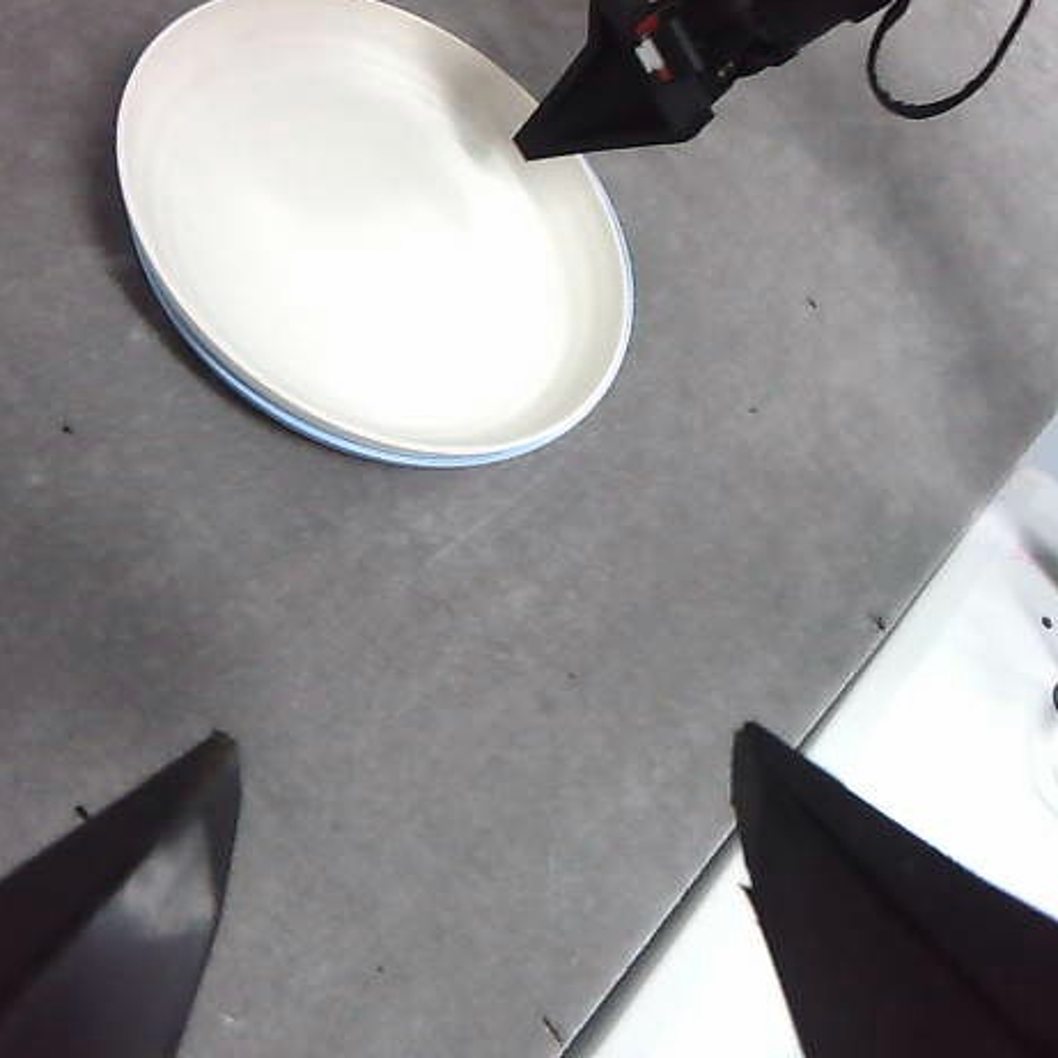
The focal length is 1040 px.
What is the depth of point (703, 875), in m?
0.371
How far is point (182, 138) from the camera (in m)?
0.386
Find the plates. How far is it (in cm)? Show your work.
Location: (370, 219)
Edge pixels: (165, 27), (567, 429)
Size in the image = sqrt((567 - 165)**2 + (429 - 27)**2) = 569 px
Actual size ~ 20.7 cm
Distance from the camera = focal length * actual size / size in the image = 1040 * 20.7 / 569 = 37.8 cm
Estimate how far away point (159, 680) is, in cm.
32.3
